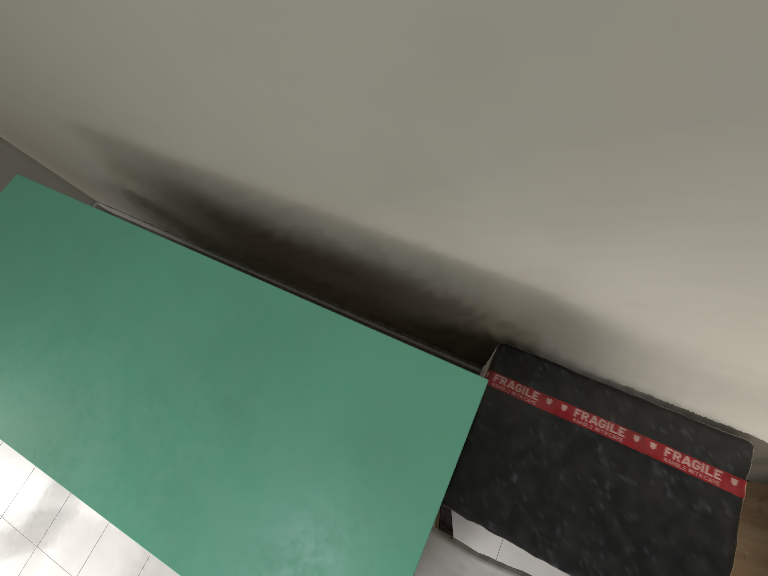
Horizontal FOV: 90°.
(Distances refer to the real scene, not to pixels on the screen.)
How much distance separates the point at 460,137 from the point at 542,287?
0.421 m

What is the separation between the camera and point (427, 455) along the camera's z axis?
27.93 inches

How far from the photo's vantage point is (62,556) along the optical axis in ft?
6.224

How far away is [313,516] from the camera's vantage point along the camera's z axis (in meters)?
0.702

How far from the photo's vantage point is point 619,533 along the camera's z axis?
3.281 ft

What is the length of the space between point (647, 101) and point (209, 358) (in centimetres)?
85.9

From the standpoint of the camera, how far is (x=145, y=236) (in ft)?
3.240

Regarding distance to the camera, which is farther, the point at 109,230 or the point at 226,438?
the point at 109,230

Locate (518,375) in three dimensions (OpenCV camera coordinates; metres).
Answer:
(0.413, 0.268, 1.177)

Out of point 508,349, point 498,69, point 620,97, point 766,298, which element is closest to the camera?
point 620,97

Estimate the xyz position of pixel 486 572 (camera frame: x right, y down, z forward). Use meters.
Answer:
(0.270, 0.749, 1.010)

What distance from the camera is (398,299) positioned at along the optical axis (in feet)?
4.611

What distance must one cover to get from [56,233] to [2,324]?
0.853 feet

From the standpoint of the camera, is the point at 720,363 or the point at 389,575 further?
the point at 720,363

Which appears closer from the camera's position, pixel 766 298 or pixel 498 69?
pixel 498 69

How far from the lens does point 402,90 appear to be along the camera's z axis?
484mm

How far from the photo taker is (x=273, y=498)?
723mm

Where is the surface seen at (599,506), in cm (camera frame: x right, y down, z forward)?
(57.8, 58.6, 102.9)

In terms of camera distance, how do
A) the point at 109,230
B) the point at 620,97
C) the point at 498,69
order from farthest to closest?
the point at 109,230
the point at 498,69
the point at 620,97

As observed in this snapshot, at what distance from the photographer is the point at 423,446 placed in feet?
2.349

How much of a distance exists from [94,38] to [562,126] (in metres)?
0.826

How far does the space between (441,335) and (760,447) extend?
1.020m

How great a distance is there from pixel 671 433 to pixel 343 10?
4.181 ft
